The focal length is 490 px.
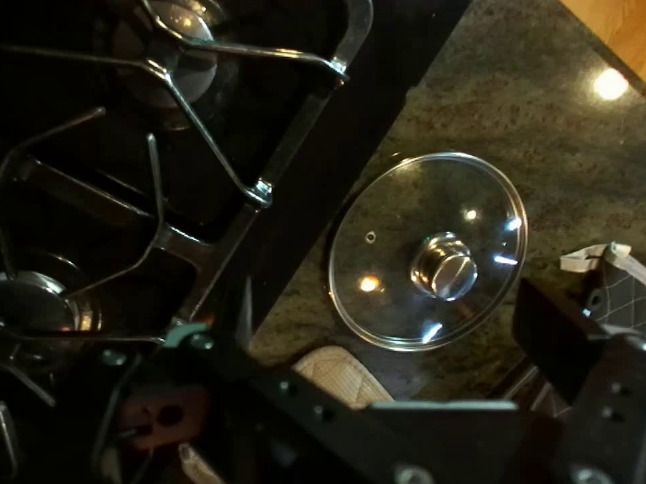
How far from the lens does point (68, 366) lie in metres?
0.385

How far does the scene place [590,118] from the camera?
46.3 centimetres

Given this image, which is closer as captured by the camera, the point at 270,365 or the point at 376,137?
the point at 376,137

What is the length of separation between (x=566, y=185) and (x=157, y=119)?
1.227 feet

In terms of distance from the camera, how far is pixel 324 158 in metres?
0.406

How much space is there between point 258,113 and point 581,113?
291mm

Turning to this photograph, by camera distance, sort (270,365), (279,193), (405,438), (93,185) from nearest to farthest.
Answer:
(405,438), (93,185), (279,193), (270,365)

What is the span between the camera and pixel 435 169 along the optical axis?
1.433 ft

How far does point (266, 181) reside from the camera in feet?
1.206

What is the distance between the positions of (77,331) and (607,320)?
19.94 inches

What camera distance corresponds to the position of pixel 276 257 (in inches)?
16.81

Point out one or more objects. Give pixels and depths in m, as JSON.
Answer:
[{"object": "lid", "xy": [391, 251], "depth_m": 0.457}, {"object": "counter", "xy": [583, 181], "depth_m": 0.486}]

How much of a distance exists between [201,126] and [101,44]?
89 millimetres

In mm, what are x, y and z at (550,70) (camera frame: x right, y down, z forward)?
(193, -146, 436)

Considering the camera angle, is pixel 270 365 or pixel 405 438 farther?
pixel 270 365

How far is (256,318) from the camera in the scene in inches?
17.47

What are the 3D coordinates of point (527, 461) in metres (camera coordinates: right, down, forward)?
(0.034, 0.037, 0.085)

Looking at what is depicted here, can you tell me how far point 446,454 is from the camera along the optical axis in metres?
0.085
